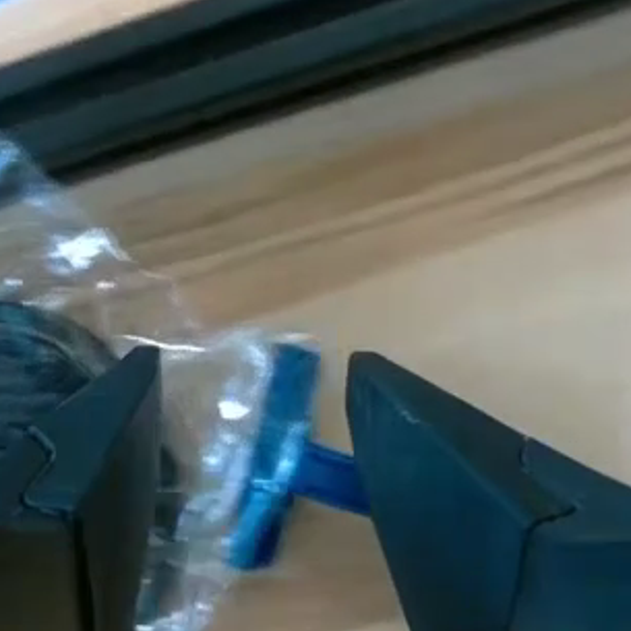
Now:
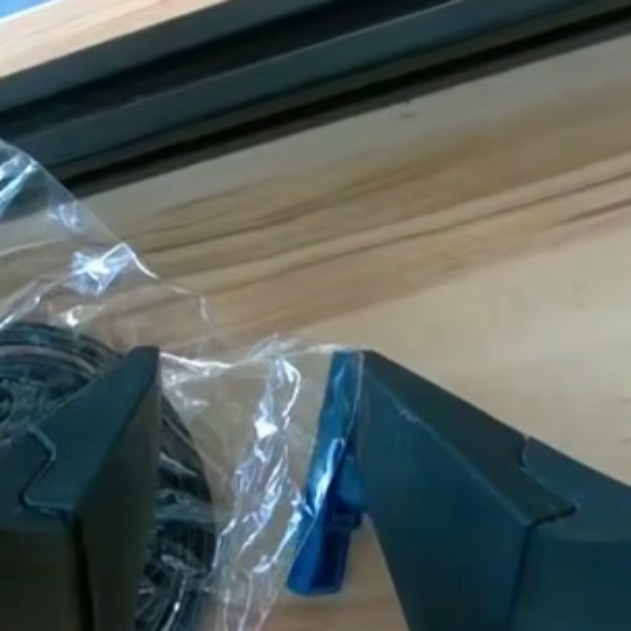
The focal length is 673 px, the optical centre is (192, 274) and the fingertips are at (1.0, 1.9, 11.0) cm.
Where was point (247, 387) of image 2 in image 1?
[216, 370]
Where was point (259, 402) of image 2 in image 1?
[225, 385]
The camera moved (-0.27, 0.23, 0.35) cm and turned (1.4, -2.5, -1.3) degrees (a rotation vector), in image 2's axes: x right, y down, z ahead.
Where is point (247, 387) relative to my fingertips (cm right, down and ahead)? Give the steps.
Match in image 1: (216, 370)
Lens distortion: small
Without the rotation = (216, 370) rotated by (-1.4, 2.5, 1.3) degrees = (243, 388)
Disparity in x = 243 - 247 = -4 px, too small to triangulate
Depth by eye: about 12.1 cm
Right of the camera = (x - centre x) * depth / focal length = (247 - 192) * 12.1 / 673 = 1.0 cm
Down from the camera = (y - centre y) * depth / focal length = (387 - 274) * 12.1 / 673 = 2.0 cm
From the fingertips = (right, down, depth) - fingertips = (1.0, 2.0, 12.1) - (1.0, 1.9, 11.0) = (0.0, 0.1, 1.1) cm
Between the fingers? maybe
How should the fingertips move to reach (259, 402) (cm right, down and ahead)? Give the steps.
Match in image 1: (225, 385)
Lens distortion: small
Without the rotation = (225, 385) rotated by (-1.4, 2.5, 1.3) degrees = (252, 403)
Disparity in x = 252 - 259 = -7 px, too small to triangulate
Depth by eye: about 12.0 cm
Right of the camera = (x - centre x) * depth / focal length = (259 - 192) * 12.0 / 673 = 1.2 cm
Down from the camera = (y - centre y) * depth / focal length = (402 - 274) * 12.0 / 673 = 2.3 cm
From the fingertips = (right, down, depth) - fingertips = (1.2, 2.3, 12.0) - (1.0, 1.9, 11.0) = (0.2, 0.4, 1.0) cm
Between the fingers? maybe
